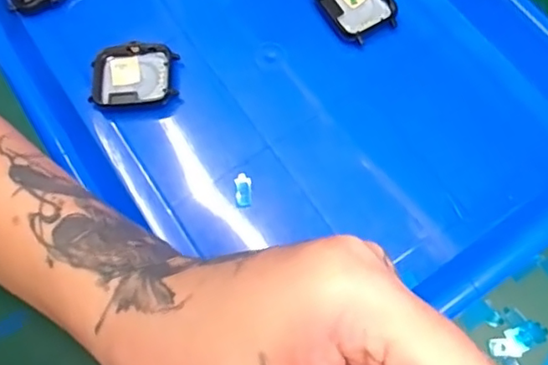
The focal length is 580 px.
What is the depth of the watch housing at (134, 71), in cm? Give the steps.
Opposite edges: (92, 75), (173, 75)
Physical size ≈ 4.5 cm
Size in pixels = 173 − 92 = 81 px
Distance = focal length × physical size / size in pixels = 580 × 4.5 / 81 = 32.2 cm
